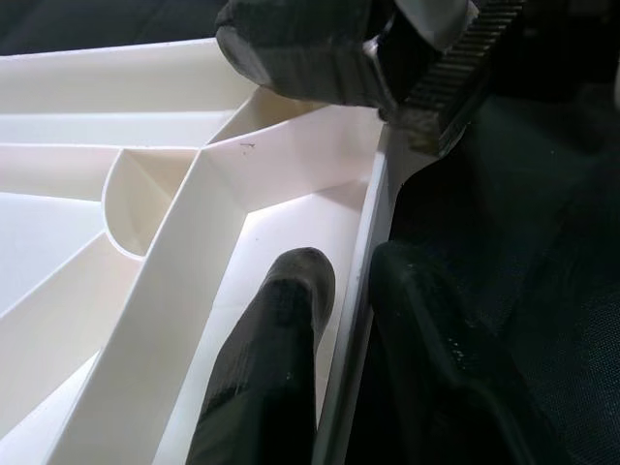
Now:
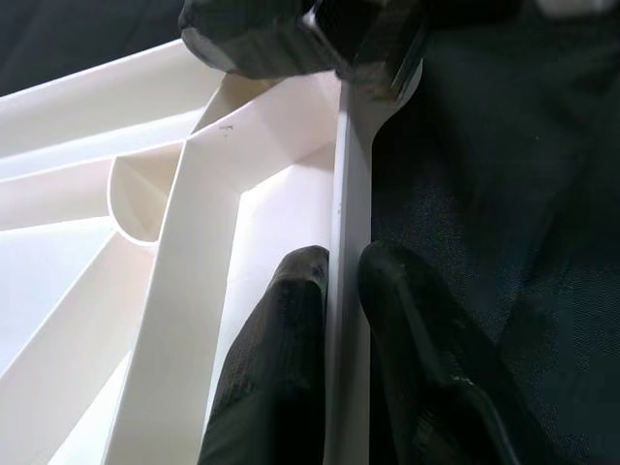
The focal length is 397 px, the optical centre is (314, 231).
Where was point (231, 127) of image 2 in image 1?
[252, 145]
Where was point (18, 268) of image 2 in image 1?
out of view
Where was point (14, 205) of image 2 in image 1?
out of view
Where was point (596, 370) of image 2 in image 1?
out of view
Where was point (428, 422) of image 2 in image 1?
on the gripper
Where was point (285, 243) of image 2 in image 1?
hidden
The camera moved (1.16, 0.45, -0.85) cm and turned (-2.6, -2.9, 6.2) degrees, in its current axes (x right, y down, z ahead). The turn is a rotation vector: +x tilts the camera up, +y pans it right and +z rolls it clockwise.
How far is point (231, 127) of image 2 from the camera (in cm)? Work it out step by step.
Same point in image 1: (252, 145)
Lens distortion: small
Without the rotation = (252, 145) rotated by (2.6, 2.9, -6.2) degrees = (262, 133)
Parallax in x = 262 − 231 = 31 px
Pixels from centre = 262 − 314 = -52 px
Depth = (focal length × move right − pixels from centre × move ahead) ÷ parallax = (397 × 1.16 − (-52) × (-0.85)) ÷ 31 = (460.52 − 44.2) ÷ 31 = 416.32 ÷ 31 = 13.4 cm
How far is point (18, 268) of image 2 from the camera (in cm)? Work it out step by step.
Same point in image 1: out of view, so can't triangulate
Depth by eye ≈ 18.5 cm
